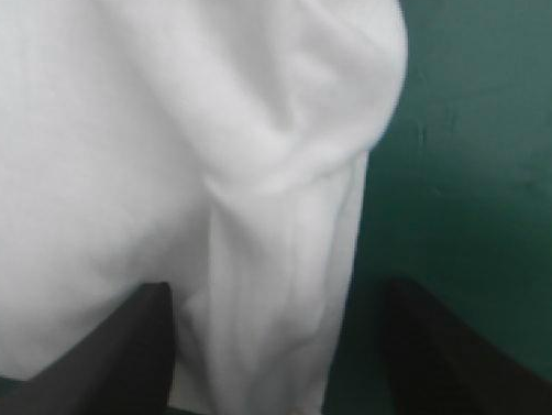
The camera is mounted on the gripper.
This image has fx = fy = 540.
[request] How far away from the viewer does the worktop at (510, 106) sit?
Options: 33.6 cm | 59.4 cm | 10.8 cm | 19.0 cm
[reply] 10.8 cm
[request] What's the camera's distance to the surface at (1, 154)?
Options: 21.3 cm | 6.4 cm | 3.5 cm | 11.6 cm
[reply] 11.6 cm
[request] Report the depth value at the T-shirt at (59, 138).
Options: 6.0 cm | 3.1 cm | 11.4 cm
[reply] 11.4 cm
